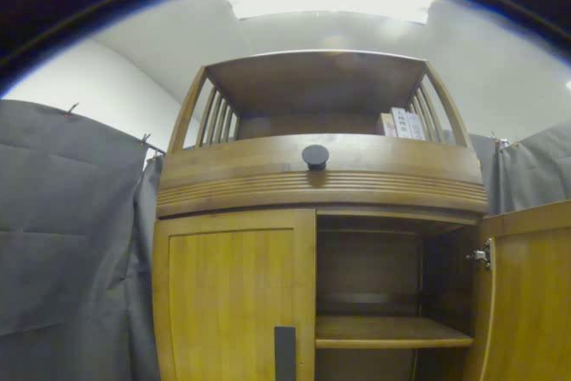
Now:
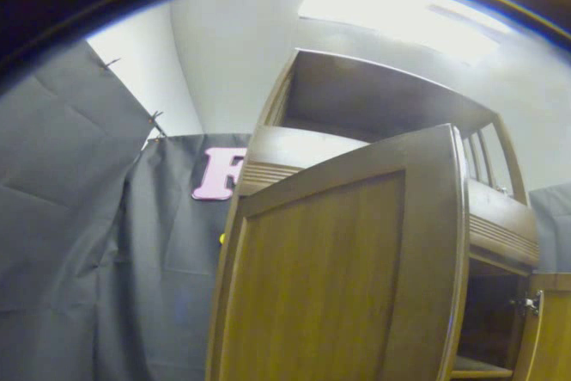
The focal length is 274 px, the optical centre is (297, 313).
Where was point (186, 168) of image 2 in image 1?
hidden
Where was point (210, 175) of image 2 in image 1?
hidden
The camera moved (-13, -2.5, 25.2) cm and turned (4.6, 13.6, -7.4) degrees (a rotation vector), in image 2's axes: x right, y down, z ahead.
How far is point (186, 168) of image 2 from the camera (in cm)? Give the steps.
In image 1: hidden, so can't triangulate
Depth by eye ≈ 55.7 cm
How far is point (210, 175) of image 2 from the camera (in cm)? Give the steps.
In image 1: hidden, so can't triangulate
Depth by eye ≈ 57.1 cm
